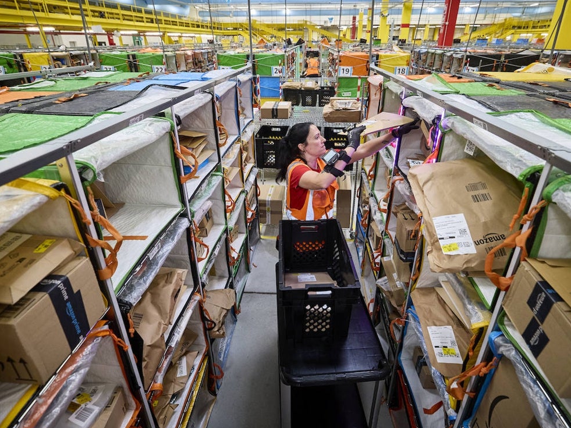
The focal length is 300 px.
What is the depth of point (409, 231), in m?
1.916
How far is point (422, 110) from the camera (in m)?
1.658
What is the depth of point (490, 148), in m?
1.046
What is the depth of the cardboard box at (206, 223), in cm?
252.3
